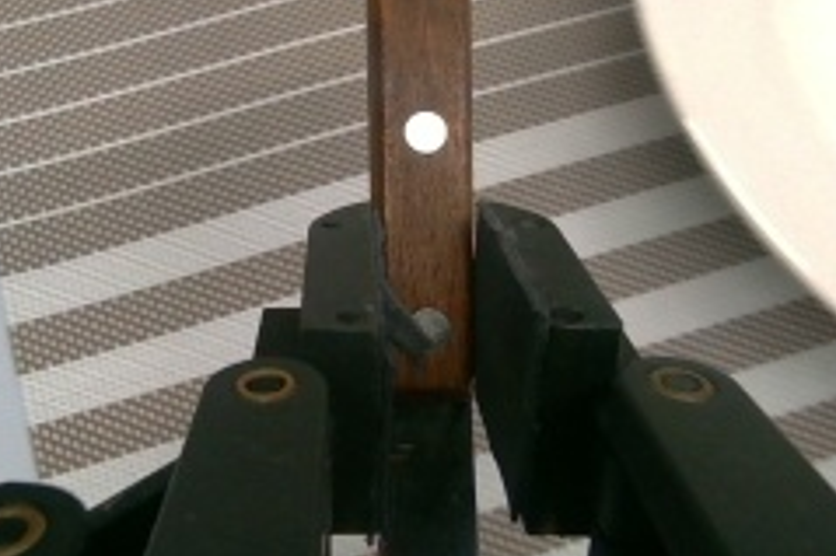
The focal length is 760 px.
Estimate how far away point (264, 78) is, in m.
0.183
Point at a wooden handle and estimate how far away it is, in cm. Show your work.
Location: (418, 19)
Endpoints: (371, 117), (469, 115)
Span in the image = √((469 - 371)² + (117 - 115)²) = 98 px
True span ≈ 1.2 cm
Depth = focal length · true span / span in the image = 760 · 1.2 / 98 = 9.3 cm
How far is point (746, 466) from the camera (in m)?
0.060
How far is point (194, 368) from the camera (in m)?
0.165
